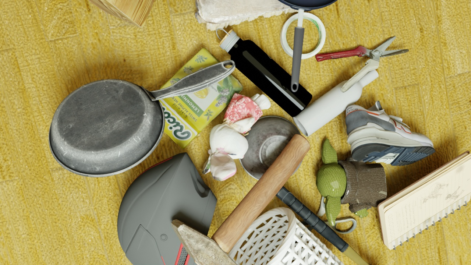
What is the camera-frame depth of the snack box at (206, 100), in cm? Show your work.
Opposite edges: (169, 136), (231, 74)
Physical size across the line of sight ≈ 17.7 cm
Size in the image = √((231 − 169)² + (136 − 74)²) = 88 px
Focal length ≈ 340 px
Depth = focal length × physical size ÷ size in the image = 340 × 17.7 ÷ 88 = 68.4 cm
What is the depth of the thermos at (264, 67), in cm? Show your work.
Opposite edges: (217, 29), (305, 107)
Physical size across the line of sight ≈ 23.7 cm
Size in the image = √((305 − 217)² + (107 − 29)²) = 118 px
Depth = focal length × physical size ÷ size in the image = 340 × 23.7 ÷ 118 = 68.3 cm
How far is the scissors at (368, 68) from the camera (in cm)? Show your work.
Opposite edges: (340, 91), (406, 49)
Physical size across the line of sight ≈ 16.3 cm
Size in the image = √((406 − 340)² + (91 − 49)²) = 78 px
Depth = focal length × physical size ÷ size in the image = 340 × 16.3 ÷ 78 = 71.1 cm
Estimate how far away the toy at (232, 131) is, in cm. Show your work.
Opposite edges: (258, 93), (214, 179)
Physical size across the line of sight ≈ 18.7 cm
Size in the image = √((258 − 214)² + (179 − 93)²) = 97 px
Depth = focal length × physical size ÷ size in the image = 340 × 18.7 ÷ 97 = 65.5 cm
